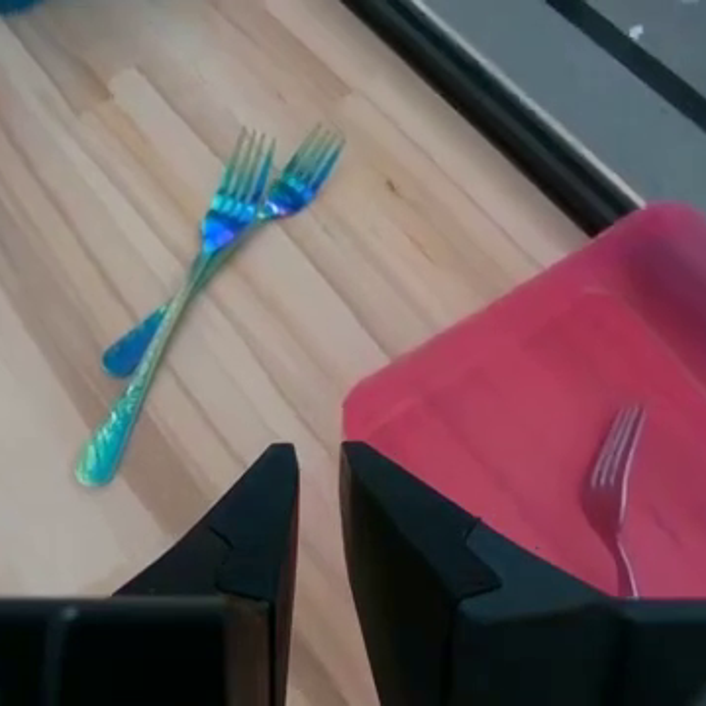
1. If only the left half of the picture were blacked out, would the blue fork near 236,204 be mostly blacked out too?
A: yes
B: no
A
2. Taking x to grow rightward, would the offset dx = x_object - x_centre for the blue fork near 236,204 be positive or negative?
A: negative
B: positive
A
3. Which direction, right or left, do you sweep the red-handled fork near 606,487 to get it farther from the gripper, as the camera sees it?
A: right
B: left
A
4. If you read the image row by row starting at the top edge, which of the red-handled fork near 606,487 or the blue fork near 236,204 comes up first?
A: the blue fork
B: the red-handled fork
A
